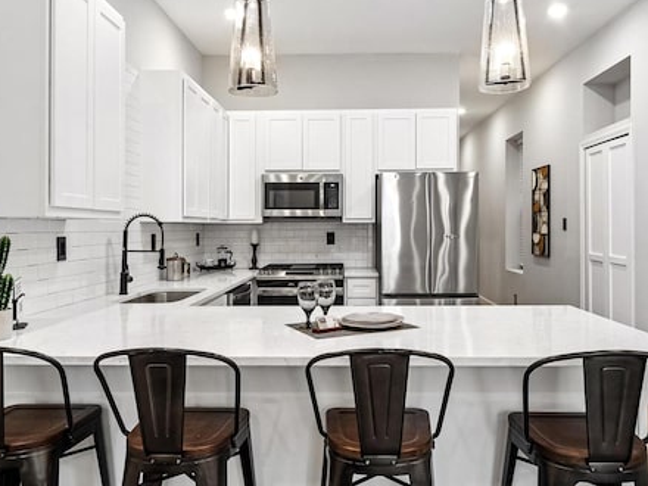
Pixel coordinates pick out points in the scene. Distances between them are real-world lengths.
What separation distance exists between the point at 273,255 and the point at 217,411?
11.5 ft

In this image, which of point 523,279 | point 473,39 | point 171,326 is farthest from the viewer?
point 523,279

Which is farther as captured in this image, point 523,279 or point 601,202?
point 523,279

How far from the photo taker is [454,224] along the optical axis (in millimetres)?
4465

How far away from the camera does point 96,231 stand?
3.20 meters

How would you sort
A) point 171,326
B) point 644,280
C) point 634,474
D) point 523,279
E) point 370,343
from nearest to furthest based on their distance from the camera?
point 634,474 → point 370,343 → point 171,326 → point 644,280 → point 523,279

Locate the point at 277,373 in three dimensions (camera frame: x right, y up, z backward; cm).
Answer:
(-17, -47, -202)

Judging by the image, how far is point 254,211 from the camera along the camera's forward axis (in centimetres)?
497

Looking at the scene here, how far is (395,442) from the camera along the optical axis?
155 centimetres

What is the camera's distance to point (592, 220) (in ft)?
16.2

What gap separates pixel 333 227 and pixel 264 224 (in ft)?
2.20

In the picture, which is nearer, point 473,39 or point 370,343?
point 370,343

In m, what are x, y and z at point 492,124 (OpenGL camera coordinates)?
(2.64, 1.86, -8.60)

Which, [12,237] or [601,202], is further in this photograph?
[601,202]

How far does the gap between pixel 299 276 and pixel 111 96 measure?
2.37 meters

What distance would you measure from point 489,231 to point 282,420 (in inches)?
292

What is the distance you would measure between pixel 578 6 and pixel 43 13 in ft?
12.5

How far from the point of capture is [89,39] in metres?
2.39

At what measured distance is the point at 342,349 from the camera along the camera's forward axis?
1.77m

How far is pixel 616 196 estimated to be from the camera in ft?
14.8

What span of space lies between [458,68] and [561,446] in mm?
4435

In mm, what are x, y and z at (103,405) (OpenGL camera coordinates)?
(-809, -598, -2056)

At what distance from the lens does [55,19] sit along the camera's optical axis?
2.12m
